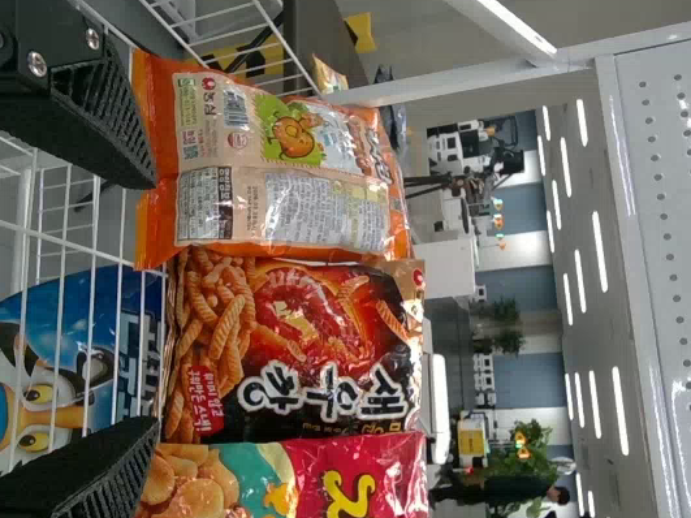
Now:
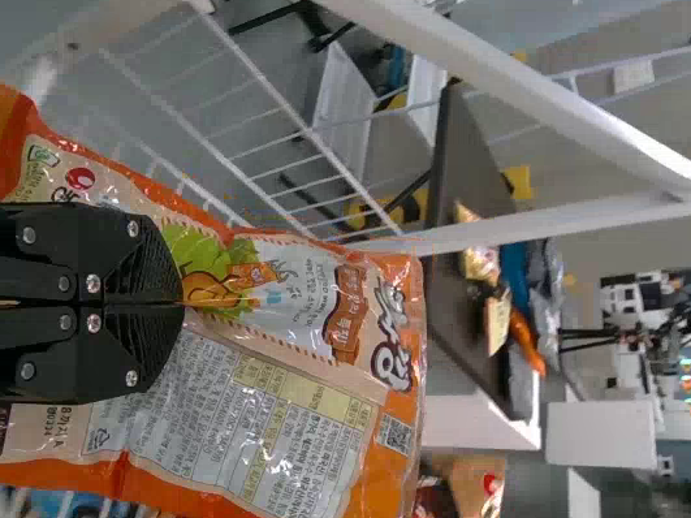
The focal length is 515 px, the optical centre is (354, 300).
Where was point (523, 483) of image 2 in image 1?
hidden
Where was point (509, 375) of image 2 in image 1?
hidden
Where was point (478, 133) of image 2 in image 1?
out of view
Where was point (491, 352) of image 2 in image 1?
hidden
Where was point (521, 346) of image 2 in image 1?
hidden
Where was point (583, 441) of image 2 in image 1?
hidden
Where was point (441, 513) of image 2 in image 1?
[390, 298]
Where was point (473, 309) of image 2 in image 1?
hidden
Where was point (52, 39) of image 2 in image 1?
out of view
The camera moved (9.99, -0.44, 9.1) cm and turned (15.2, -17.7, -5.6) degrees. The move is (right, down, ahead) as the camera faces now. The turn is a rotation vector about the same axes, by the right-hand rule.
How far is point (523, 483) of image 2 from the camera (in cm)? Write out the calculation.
Match in image 1: hidden, so can't triangulate
Estimated depth ≈ 400.2 cm
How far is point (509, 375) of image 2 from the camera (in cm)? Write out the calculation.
Match in image 1: hidden, so can't triangulate
Estimated depth ≈ 144.8 cm
